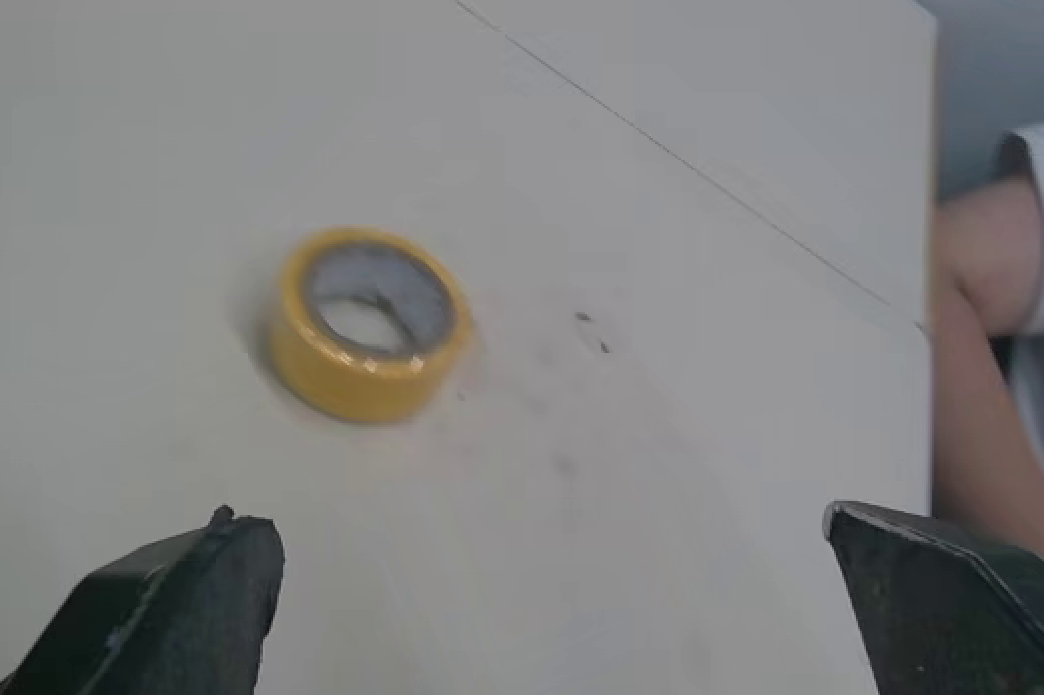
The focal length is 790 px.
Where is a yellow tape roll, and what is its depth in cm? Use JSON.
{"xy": [351, 379], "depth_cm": 17.6}
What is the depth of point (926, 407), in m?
0.290
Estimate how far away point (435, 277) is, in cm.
19.6
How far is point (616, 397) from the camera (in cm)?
22.0
